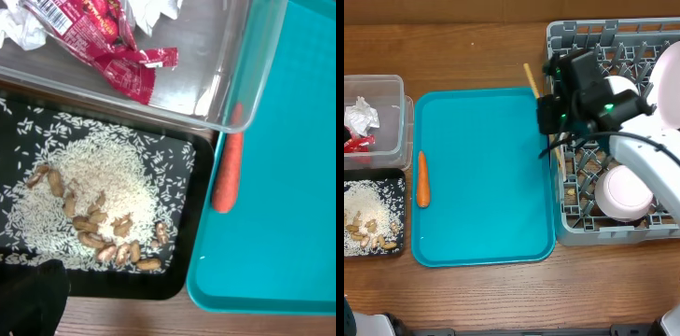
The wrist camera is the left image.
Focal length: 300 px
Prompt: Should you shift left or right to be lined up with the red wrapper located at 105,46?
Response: left

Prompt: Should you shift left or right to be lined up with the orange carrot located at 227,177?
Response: right

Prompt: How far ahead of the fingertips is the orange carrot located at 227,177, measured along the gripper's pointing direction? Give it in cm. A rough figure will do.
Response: 24 cm

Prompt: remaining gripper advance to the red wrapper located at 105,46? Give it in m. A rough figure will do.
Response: 0.23 m

